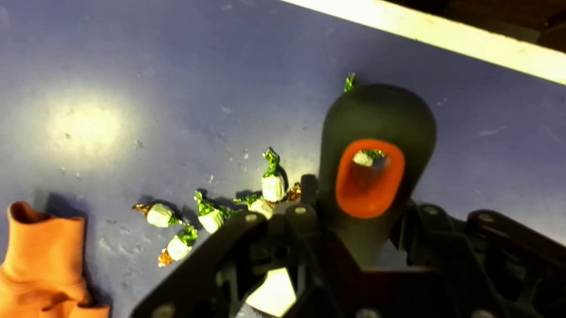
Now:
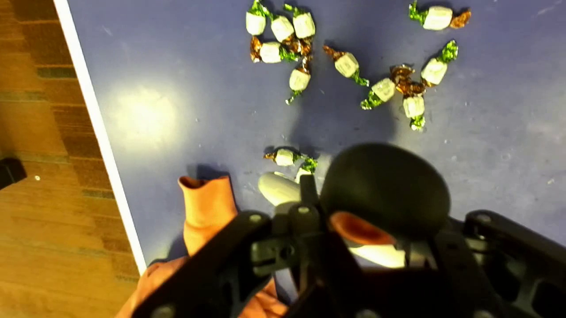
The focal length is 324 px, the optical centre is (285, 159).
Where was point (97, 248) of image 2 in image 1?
out of view
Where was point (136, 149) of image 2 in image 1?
out of view
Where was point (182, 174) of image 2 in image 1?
[24, 199]
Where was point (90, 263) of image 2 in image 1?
out of view
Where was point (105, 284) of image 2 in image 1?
out of view
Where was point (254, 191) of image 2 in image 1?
[113, 248]
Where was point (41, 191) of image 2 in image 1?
out of view
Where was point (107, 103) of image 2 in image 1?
out of view
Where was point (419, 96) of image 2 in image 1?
hidden
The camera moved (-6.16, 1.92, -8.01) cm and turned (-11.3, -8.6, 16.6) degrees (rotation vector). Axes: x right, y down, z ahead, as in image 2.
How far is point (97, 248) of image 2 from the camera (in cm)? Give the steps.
Match in image 1: out of view, so can't triangulate
Estimated depth ~ 198.9 cm
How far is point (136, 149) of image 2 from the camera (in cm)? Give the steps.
Match in image 1: out of view, so can't triangulate
Estimated depth ~ 49.4 cm
